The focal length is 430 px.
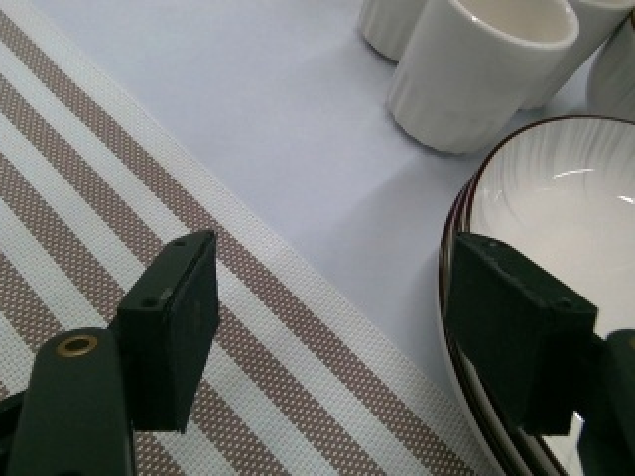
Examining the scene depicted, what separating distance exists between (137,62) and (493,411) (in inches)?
8.43

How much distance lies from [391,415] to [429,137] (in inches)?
5.26

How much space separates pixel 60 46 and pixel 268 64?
4.09 inches

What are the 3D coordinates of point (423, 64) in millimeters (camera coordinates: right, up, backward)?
(48, 79, -197)

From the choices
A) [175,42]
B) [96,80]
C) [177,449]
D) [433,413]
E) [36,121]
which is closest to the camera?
[177,449]

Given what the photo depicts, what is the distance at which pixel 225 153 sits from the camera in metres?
0.19

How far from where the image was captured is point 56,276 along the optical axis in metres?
0.15

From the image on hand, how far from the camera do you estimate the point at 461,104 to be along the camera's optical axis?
0.20 m

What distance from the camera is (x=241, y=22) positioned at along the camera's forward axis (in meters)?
0.25

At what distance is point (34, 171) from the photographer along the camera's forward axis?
6.53 inches

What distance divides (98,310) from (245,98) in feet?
0.41

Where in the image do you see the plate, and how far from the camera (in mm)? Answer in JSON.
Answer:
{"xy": [608, 219], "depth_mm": 207}

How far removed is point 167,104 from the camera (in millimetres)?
201

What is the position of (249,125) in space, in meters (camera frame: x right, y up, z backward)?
(-0.033, 0.054, -0.206)

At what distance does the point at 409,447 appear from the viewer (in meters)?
0.15

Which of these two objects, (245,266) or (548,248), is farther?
(548,248)

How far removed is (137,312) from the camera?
0.209 ft
